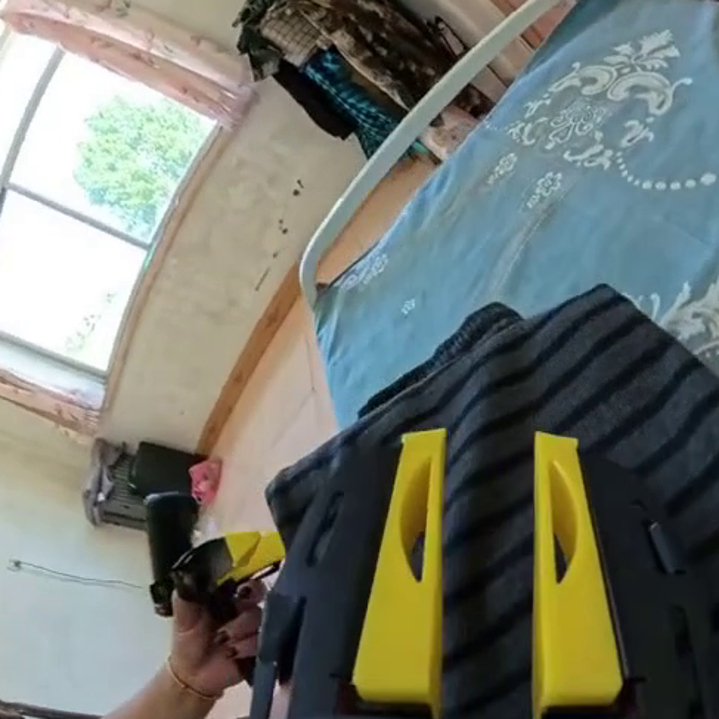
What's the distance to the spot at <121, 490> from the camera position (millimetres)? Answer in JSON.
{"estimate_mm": 3665}
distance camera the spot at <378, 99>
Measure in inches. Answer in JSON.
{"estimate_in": 76}
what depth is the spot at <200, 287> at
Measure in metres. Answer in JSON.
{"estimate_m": 3.27}
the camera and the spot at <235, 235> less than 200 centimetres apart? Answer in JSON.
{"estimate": false}
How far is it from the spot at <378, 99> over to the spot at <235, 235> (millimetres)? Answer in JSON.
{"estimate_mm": 1549}
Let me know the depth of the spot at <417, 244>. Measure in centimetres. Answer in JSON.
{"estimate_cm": 66}
